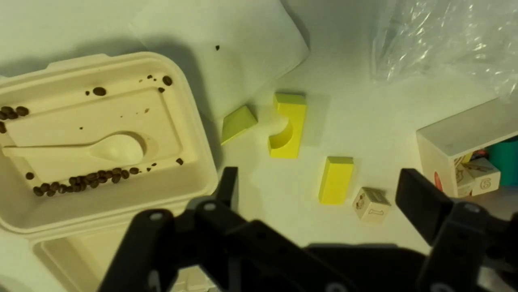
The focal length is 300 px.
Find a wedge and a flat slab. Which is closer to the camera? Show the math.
Wedge: pixel (238, 123), depth: about 28.9 cm
Flat slab: pixel (336, 182), depth: about 35.1 cm
Compare the depths: 28.9 < 35.1
Closer: wedge
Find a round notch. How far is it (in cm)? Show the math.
Position in the image: (297, 126)
Edge pixels: (283, 158), (291, 93)
Span in pixels = sqrt((291 - 283)^2 + (158 - 93)^2) = 65 px
Physical span: about 6.8 cm
Distance from the camera = focal length * physical span / span in pixels = 300 * 6.8 / 65 = 31.4 cm
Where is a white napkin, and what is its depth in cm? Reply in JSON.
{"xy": [243, 45], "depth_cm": 28.3}
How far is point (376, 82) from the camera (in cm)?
31.3
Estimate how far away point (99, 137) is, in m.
0.312
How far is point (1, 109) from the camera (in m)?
0.292
